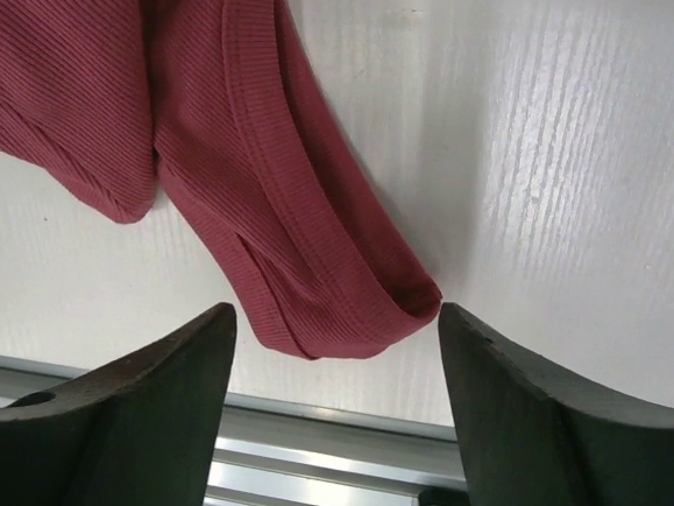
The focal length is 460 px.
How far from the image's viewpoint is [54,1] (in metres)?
0.120

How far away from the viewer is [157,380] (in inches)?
3.36

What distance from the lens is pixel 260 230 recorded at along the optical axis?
0.521ft

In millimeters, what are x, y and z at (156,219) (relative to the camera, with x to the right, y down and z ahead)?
(-79, -15, 201)

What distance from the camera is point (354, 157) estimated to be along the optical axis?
172 mm

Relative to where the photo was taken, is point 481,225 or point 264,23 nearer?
point 264,23

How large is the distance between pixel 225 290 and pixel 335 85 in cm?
10.3

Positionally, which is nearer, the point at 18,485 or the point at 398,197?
the point at 18,485

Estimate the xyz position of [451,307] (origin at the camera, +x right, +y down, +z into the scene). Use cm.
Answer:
(3.4, 1.6, 13.7)

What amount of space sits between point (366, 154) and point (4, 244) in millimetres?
184

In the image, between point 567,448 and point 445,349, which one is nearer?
point 567,448

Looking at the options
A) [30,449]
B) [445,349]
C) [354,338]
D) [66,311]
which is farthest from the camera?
[66,311]

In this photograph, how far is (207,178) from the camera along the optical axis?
0.156m

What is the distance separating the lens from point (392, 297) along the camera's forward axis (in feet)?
0.581

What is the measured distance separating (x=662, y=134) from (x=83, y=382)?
0.590ft

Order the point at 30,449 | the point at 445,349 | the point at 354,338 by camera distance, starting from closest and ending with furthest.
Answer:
the point at 30,449 → the point at 445,349 → the point at 354,338

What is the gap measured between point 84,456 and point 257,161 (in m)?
0.109

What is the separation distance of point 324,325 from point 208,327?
61 mm

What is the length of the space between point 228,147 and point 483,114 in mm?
89

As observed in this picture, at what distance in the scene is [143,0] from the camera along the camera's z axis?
0.494ft

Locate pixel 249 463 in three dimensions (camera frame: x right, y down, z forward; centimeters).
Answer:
(-4.8, 11.6, 25.2)

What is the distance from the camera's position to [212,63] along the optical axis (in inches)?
5.83

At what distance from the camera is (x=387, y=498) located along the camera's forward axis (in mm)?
240
